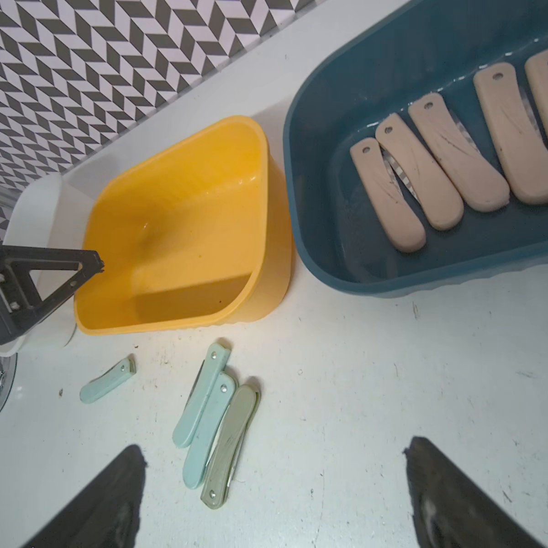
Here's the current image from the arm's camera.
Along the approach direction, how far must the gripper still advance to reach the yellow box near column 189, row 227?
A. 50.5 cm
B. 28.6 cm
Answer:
B
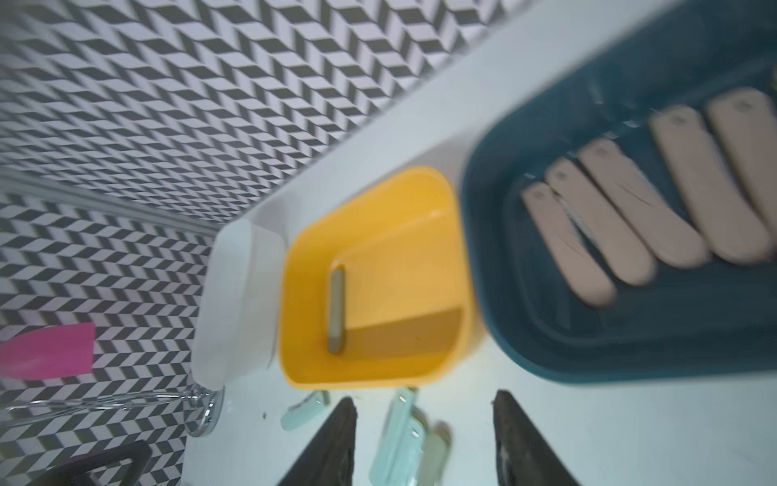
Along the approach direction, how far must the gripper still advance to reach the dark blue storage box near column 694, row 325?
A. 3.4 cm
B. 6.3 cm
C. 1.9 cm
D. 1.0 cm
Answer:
B
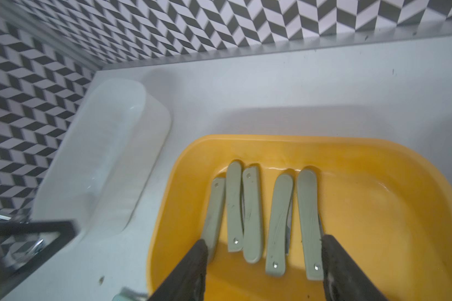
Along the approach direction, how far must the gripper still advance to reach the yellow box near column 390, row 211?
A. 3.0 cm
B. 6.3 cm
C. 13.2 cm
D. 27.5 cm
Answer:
B
